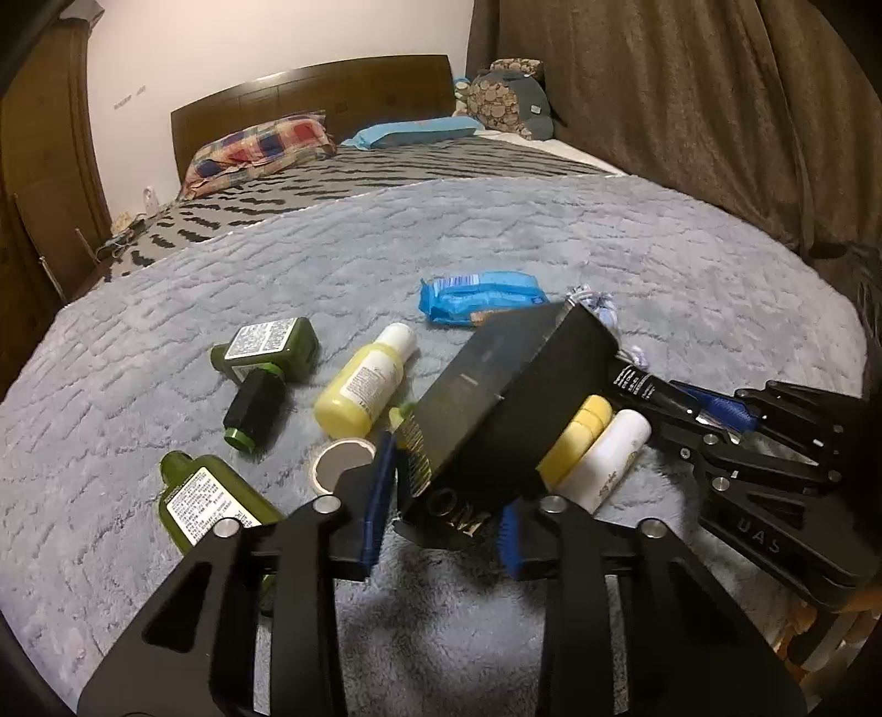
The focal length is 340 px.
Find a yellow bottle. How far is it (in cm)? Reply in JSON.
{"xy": [364, 381], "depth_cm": 16.8}
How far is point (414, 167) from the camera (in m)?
0.776
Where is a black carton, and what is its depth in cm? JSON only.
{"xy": [507, 397], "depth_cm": 8.3}
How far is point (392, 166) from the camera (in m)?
0.800
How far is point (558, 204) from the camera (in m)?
0.450
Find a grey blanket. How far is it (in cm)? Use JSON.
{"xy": [552, 232], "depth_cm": 36.2}
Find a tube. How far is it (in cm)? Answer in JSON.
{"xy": [640, 381], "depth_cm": 15.8}
